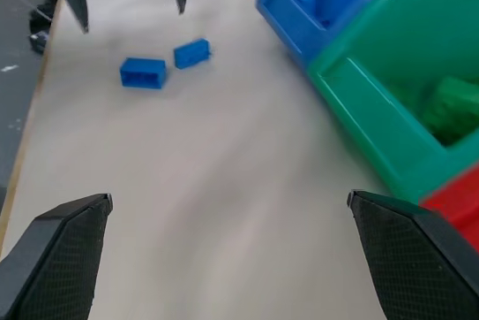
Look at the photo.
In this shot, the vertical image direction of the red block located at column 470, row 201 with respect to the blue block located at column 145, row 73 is down.
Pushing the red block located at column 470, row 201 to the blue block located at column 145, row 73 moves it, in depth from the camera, farther
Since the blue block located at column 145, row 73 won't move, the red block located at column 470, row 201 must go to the left in the image to meet it.
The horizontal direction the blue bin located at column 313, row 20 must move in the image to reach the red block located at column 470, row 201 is right.
